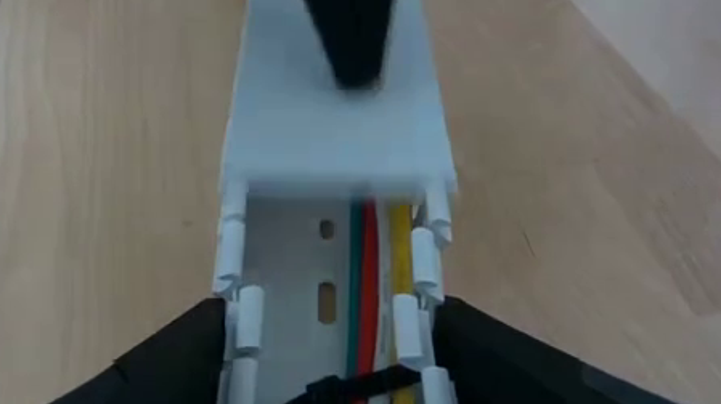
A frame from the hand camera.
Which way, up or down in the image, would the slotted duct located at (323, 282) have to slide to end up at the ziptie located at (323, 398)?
down
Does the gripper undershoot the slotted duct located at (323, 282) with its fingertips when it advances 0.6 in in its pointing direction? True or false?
true
